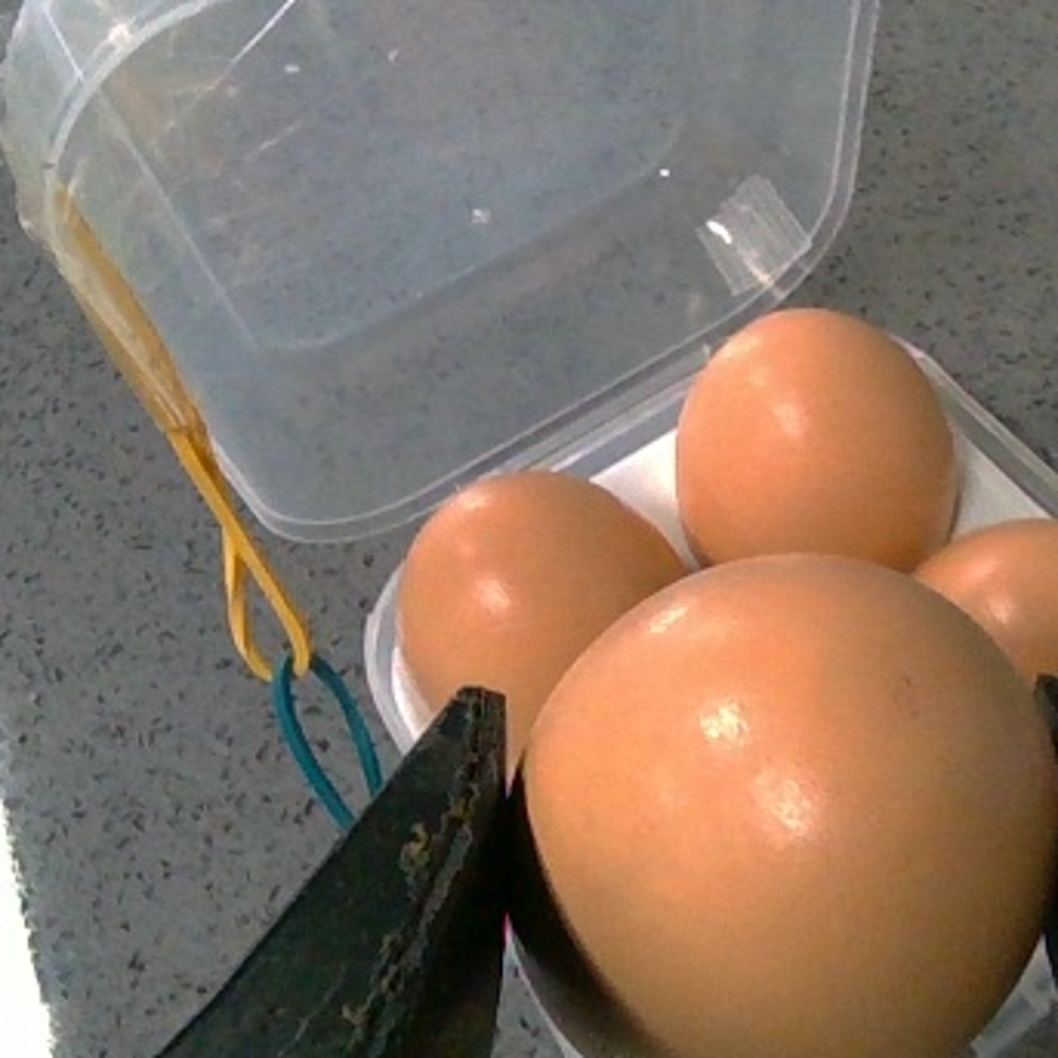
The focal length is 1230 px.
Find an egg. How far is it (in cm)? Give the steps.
Pixel: (785, 788)
Endpoints: (517, 823), (1053, 858)
Span in the image = √((1053 − 517)² + (858 − 823)²) = 537 px
Real span ≈ 3.8 cm
Distance = focal length × real span ÷ span in the image = 1230 × 3.8 ÷ 537 = 8.7 cm
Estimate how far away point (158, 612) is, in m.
0.23
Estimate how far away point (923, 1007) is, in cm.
7.9
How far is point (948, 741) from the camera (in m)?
0.08
